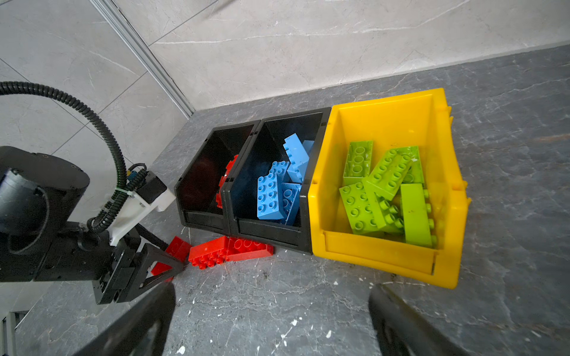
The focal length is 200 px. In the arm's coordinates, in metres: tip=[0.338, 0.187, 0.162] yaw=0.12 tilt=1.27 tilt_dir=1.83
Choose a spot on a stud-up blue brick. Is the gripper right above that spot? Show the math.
Stud-up blue brick: at (270, 192)
Going straight down, the gripper lands at: (334, 337)
Error right in the picture ≈ -0.043 m
Error up in the picture ≈ 0.145 m
Picture right, in the arm's axes = (cos(yaw), sin(yaw)) = (cos(0.12), sin(0.12)) = (0.993, 0.120)
Picture up, in the arm's axes = (-sin(yaw), cos(yaw)) = (-0.120, 0.993)
Move = error right × picture right + error up × picture up = -0.043 × (0.993, 0.120) + 0.145 × (-0.120, 0.993) = (-0.060, 0.139) m
Target = tip + move = (0.338, 0.187) + (-0.060, 0.139) = (0.278, 0.326) m
Distance to move = √((-0.060)² + 0.139²) = 0.151 m
Lined up (within 0.02 m)? 0.151 ≥ 0.02, so no
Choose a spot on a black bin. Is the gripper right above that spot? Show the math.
Black bin: at (305, 124)
Going straight down, the gripper lands at: (334, 337)
Error right in the picture ≈ 0.024 m, ignoring height (the point only appears left of the landing spot because of the viewpoint)
Error up in the picture ≈ 0.233 m
Picture right, in the arm's axes = (cos(yaw), sin(yaw)) = (cos(0.12), sin(0.12)) = (0.993, 0.120)
Picture up, in the arm's axes = (-sin(yaw), cos(yaw)) = (-0.120, 0.993)
Move = error right × picture right + error up × picture up = 0.024 × (0.993, 0.120) + 0.233 × (-0.120, 0.993) = (-0.004, 0.234) m
Target = tip + move = (0.338, 0.187) + (-0.004, 0.234) = (0.334, 0.421) m
Distance to move = √((-0.004)² + 0.234²) = 0.234 m
Lined up (within 0.02 m)? 0.234 ≥ 0.02, so no
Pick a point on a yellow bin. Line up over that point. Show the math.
Yellow bin: at (404, 120)
Going straight down, the gripper lands at: (334, 337)
Error right in the picture ≈ 0.140 m
Error up in the picture ≈ 0.186 m
Picture right, in the arm's axes = (cos(yaw), sin(yaw)) = (cos(0.12), sin(0.12)) = (0.993, 0.120)
Picture up, in the arm's axes = (-sin(yaw), cos(yaw)) = (-0.120, 0.993)
Move = error right × picture right + error up × picture up = 0.140 × (0.993, 0.120) + 0.186 × (-0.120, 0.993) = (0.117, 0.201) m
Target = tip + move = (0.338, 0.187) + (0.117, 0.201) = (0.455, 0.388) m
Distance to move = √(0.117² + 0.201²) = 0.233 m
Already lined up (within 0.02 m)? 0.233 ≥ 0.02, so no
